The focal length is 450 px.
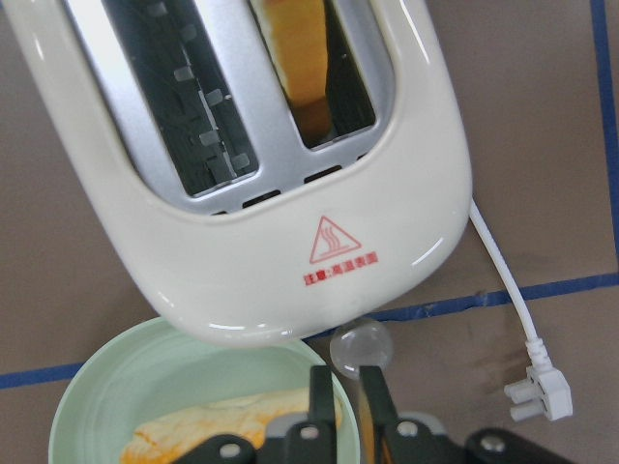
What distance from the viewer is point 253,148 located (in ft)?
0.485

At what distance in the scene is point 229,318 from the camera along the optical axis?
0.148m

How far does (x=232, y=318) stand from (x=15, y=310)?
0.226 meters

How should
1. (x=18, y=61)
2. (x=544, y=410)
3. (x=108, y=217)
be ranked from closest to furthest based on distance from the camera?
(x=108, y=217), (x=18, y=61), (x=544, y=410)

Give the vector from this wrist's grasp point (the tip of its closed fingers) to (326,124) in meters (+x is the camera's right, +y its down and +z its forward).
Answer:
(-0.007, -0.099, 0.007)

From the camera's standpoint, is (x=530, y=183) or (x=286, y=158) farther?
(x=530, y=183)

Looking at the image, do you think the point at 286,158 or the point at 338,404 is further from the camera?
the point at 338,404

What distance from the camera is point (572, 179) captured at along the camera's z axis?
310mm

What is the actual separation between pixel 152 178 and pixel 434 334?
23.4 centimetres

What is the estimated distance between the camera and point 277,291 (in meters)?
0.147

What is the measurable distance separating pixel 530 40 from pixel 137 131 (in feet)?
0.901

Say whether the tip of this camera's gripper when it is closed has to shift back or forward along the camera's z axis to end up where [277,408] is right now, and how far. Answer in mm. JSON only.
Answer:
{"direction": "forward", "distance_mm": 116}

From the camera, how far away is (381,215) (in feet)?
0.480

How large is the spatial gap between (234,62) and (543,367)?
0.280 metres

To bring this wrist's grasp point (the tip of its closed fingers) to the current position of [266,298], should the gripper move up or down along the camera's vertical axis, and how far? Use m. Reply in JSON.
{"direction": "up", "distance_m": 0.037}

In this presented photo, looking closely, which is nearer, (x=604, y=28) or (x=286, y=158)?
(x=286, y=158)

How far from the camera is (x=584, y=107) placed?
1.007ft

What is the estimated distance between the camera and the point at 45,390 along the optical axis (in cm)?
29.9

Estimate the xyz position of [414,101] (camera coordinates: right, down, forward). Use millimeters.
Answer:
(32, -41, 145)

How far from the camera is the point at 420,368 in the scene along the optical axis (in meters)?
0.313

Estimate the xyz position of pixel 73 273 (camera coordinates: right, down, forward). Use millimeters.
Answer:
(-160, 29, 295)

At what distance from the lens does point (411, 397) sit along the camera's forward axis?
12.35 inches

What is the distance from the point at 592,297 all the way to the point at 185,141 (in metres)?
0.298

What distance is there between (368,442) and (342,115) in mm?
113

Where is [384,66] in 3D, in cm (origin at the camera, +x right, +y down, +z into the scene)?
(2.3, -5.4, 14.8)

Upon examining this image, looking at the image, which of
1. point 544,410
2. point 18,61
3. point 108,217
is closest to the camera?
point 108,217

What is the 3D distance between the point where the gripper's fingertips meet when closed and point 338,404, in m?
0.137
